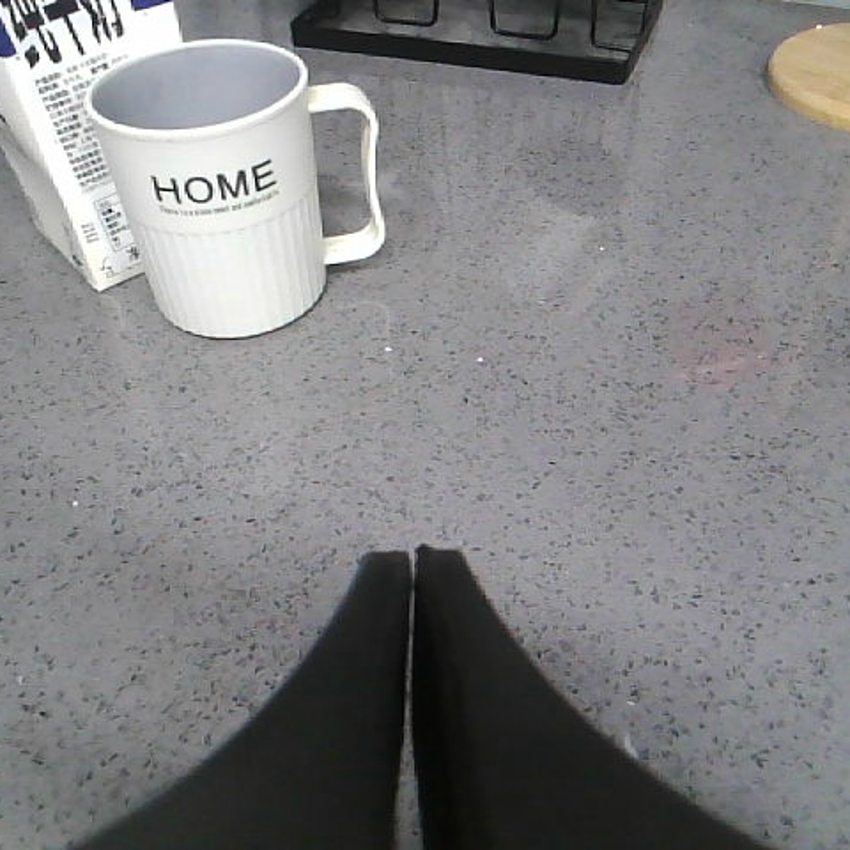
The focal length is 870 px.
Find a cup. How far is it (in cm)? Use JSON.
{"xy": [224, 213], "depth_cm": 33.7}
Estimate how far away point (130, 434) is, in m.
0.340
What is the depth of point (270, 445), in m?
0.334
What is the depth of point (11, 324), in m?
0.387
